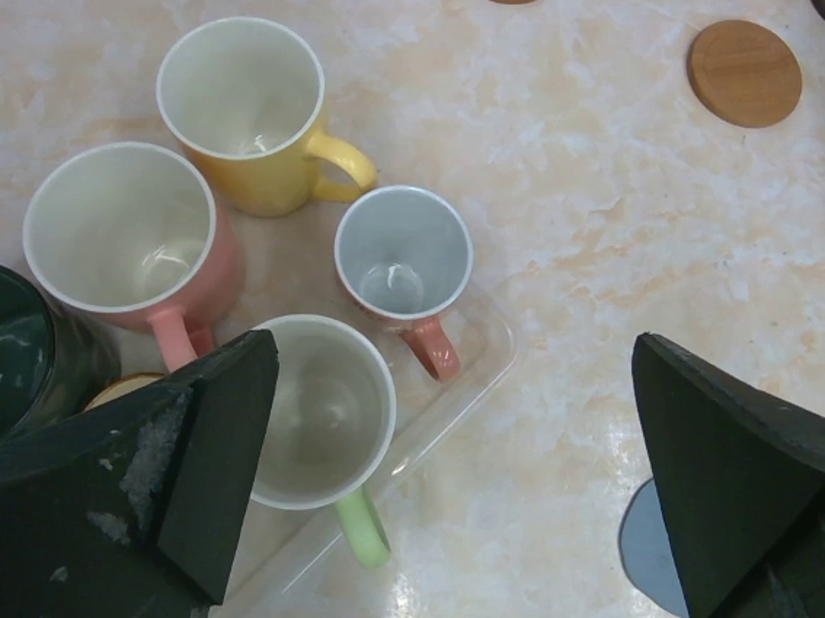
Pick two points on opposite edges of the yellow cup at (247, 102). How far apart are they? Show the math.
Actual size ≈ 10.8 cm
Opposite edges: (206, 23), (300, 203)
Apparent size = √((300 - 206)² + (203 - 23)²) = 203 px
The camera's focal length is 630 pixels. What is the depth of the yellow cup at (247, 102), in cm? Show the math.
Distance from the camera = focal length · actual size / apparent size = 630 · 10.8 / 203 = 33.5 cm
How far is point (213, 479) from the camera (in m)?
0.11
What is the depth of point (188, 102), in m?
0.33
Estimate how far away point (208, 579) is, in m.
0.11
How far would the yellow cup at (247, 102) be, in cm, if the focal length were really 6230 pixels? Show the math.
Distance from the camera = focal length · actual size / apparent size = 6230 · 10.8 / 203 = 331.4 cm
